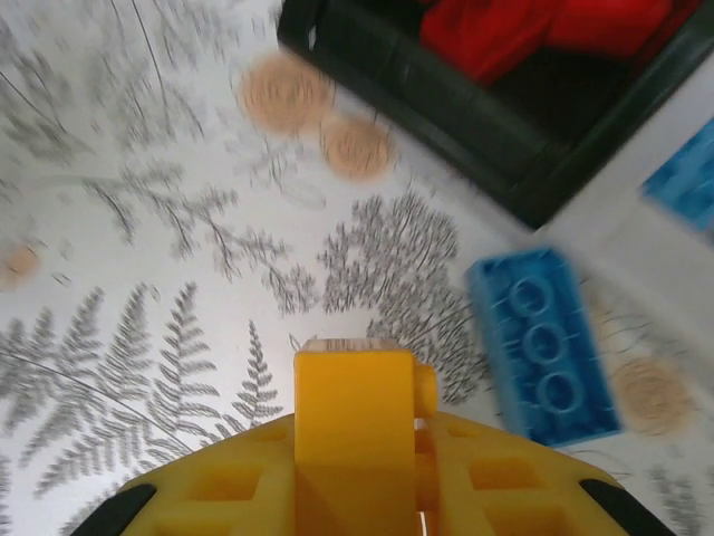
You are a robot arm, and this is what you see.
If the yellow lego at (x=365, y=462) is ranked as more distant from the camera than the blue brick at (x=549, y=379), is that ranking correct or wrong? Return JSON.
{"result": "wrong"}
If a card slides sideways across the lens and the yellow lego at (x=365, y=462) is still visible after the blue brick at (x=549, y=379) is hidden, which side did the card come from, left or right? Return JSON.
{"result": "right"}
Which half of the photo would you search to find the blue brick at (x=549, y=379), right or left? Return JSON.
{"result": "right"}
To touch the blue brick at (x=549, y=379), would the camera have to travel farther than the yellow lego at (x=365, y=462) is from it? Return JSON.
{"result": "yes"}
